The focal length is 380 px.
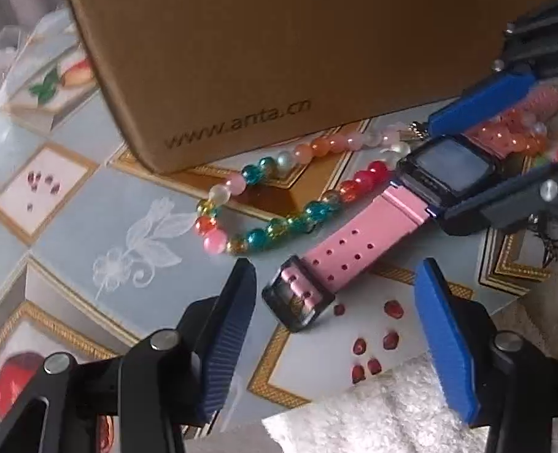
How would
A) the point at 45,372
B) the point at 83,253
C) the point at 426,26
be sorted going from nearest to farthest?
the point at 45,372, the point at 426,26, the point at 83,253

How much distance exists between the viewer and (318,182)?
0.653 feet

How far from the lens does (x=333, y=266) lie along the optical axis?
0.517ft

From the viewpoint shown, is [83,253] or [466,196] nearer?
[466,196]

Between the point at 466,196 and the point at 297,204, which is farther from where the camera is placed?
the point at 297,204

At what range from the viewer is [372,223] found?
0.535ft

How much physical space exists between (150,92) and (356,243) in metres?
0.119

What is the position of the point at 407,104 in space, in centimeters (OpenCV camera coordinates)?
(7.9, -7.5, 21.4)

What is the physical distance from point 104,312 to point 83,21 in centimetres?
13.3

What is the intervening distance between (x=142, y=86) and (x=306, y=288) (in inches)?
4.62

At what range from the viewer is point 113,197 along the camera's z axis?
214mm

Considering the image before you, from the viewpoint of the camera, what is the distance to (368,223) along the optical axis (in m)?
0.164

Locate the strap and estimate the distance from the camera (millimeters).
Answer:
(306, 293), 153 millimeters

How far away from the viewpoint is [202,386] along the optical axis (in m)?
0.074

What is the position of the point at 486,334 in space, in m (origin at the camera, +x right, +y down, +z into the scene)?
(0.049, 0.028, 0.079)

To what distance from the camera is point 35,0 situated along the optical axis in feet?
4.646

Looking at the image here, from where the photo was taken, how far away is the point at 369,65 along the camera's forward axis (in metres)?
0.184

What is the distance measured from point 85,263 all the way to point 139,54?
4.46 inches
